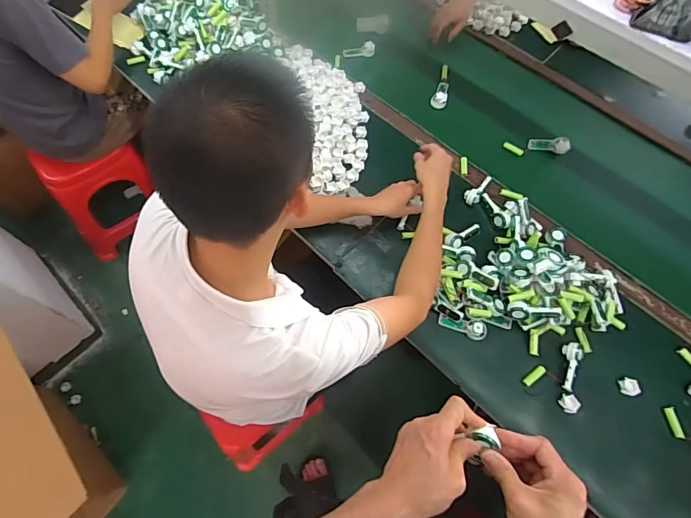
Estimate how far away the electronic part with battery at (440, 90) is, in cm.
116.2
